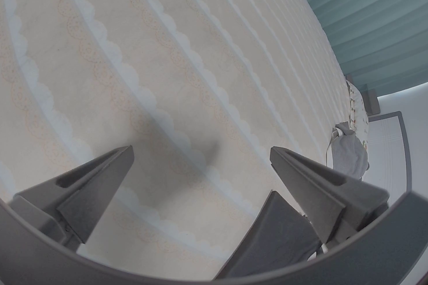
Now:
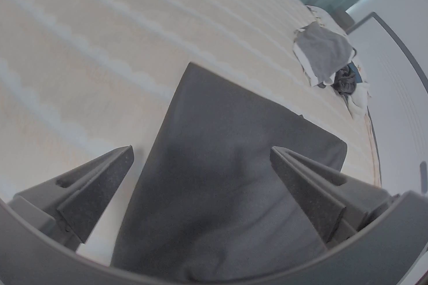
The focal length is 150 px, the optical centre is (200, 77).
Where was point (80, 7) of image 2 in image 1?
[213, 123]
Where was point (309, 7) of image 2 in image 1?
[349, 85]
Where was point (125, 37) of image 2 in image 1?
[244, 167]
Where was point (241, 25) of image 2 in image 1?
[307, 136]
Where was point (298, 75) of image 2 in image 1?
hidden
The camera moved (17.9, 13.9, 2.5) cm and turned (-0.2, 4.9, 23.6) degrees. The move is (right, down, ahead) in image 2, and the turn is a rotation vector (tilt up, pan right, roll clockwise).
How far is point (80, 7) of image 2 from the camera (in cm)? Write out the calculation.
In image 1: (213, 123)
Lens distortion: too large to triangulate
Depth by eye ≈ 15.2 cm
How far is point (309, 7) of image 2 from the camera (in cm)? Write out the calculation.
In image 1: (349, 85)
Lens distortion: too large to triangulate
Depth by eye ≈ 99.7 cm
